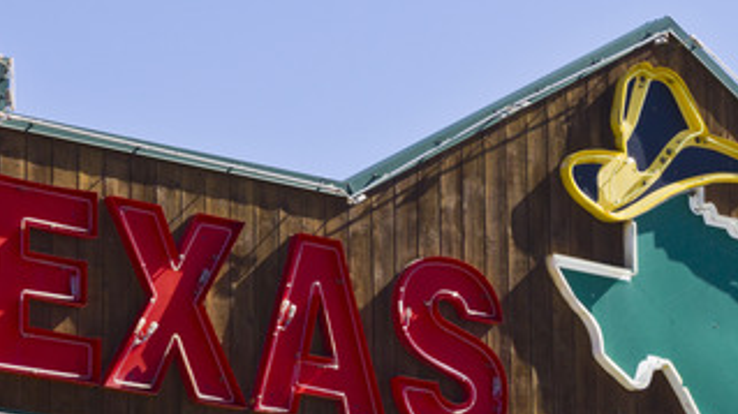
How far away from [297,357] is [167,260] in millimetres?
1227

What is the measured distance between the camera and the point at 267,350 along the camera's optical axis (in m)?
16.8

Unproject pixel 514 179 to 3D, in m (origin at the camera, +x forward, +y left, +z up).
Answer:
(18.61, -1.12, 0.21)

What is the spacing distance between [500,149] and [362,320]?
1.98 metres

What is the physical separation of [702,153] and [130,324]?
561 cm

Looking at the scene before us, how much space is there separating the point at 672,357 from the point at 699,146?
1793 mm

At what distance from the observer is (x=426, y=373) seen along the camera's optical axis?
17799 mm

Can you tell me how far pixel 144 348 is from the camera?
16253 millimetres

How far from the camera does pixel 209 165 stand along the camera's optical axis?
16.9 metres

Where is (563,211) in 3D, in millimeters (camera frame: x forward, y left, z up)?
(18803, -1514, -35)

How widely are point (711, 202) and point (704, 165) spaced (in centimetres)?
31

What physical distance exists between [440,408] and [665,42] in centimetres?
397

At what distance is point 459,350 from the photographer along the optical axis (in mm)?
17955

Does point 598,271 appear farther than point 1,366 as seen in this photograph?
Yes

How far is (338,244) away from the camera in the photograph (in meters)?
17.4

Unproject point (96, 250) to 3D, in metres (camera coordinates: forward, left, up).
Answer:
(16.29, 1.81, -0.29)

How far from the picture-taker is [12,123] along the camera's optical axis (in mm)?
16017

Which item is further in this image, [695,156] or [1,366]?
[695,156]

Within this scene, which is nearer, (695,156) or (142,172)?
(142,172)

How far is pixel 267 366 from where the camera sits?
16796mm

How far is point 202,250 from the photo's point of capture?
16693 mm
